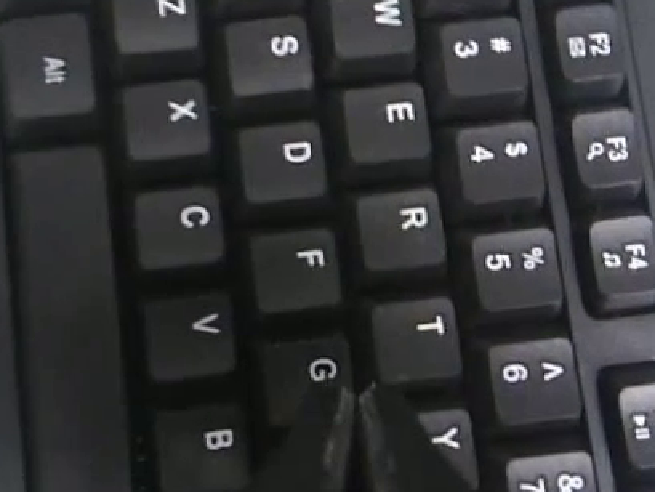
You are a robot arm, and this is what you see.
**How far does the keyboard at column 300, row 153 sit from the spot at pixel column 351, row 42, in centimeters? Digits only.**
2.2

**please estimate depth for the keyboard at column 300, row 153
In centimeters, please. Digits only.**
13.8

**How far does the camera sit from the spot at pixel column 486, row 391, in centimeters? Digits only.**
13.3

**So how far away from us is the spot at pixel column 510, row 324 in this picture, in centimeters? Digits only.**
13.7

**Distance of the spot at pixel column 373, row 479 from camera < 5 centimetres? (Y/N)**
N

